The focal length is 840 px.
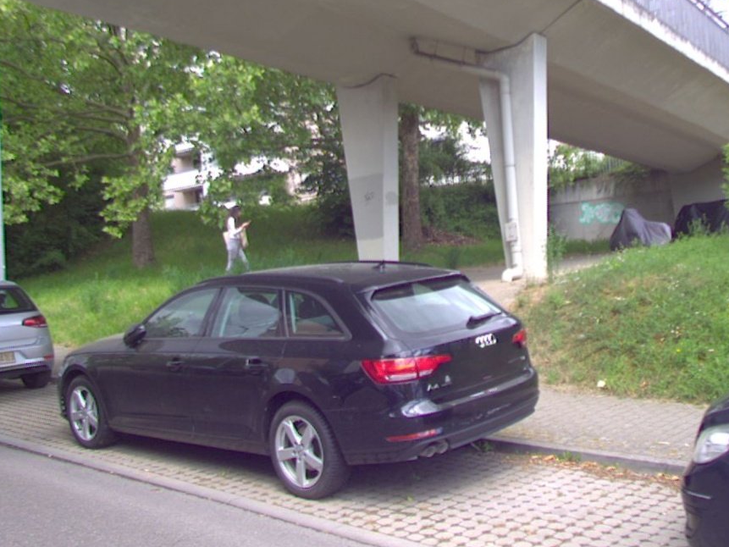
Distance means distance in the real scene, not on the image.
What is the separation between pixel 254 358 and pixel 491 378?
1626 mm

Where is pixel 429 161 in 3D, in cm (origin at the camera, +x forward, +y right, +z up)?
(3085, 245, 399)

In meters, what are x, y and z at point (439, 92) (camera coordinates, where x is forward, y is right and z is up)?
(16.40, 1.51, 3.43)

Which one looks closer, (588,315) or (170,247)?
(588,315)

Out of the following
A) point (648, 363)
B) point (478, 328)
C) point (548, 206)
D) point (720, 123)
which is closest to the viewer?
point (478, 328)

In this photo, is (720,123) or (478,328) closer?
(478,328)

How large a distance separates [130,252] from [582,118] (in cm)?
1754

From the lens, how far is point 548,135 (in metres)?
13.5

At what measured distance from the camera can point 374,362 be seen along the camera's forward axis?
520cm

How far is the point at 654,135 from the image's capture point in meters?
24.2

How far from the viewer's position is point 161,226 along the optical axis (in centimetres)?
3401

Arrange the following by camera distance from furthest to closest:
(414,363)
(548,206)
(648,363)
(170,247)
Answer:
(170,247)
(548,206)
(648,363)
(414,363)

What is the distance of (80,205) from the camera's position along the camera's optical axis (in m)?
30.6

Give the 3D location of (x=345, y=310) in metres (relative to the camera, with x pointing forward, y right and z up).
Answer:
(5.40, -0.11, -0.23)

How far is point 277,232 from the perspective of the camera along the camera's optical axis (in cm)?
3282

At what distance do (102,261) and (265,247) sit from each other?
562 centimetres

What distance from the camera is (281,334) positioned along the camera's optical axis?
19.0 ft

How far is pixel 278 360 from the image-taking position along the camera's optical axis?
5.54 meters

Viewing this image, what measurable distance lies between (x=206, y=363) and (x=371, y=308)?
1399 millimetres

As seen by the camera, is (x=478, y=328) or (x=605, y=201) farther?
(x=605, y=201)

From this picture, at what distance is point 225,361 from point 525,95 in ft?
28.2

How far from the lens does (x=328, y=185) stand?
1232 inches

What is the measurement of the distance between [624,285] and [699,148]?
1957cm
